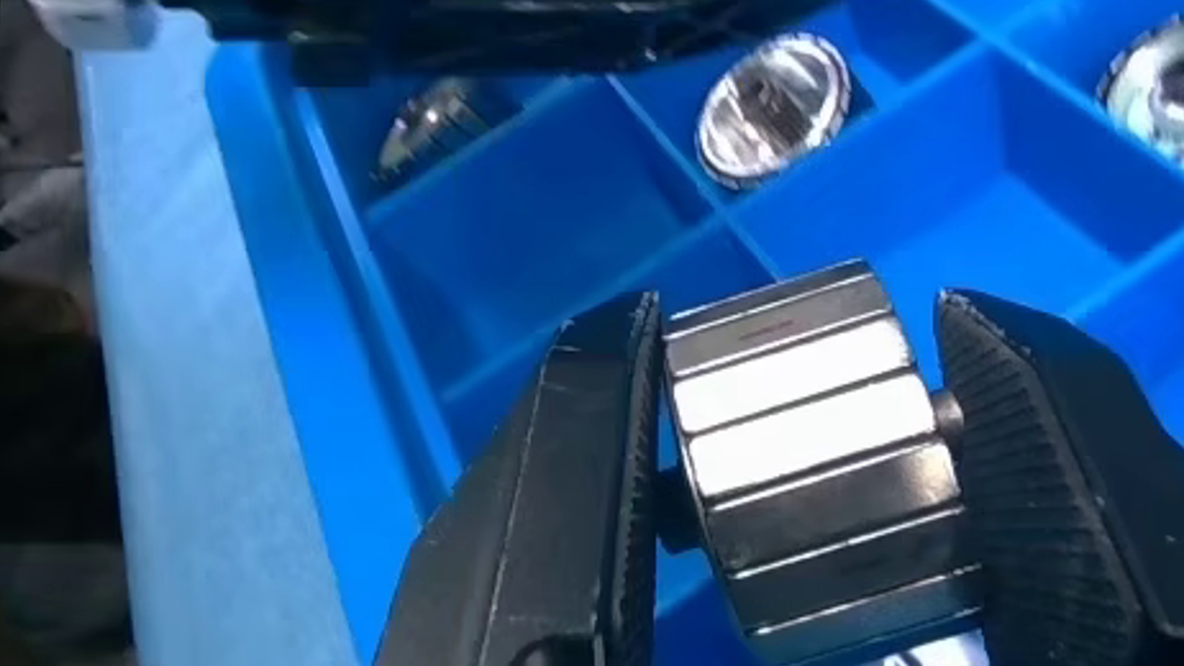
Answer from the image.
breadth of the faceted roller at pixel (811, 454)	24 mm
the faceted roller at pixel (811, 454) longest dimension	35 mm
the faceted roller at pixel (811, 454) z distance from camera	88 mm
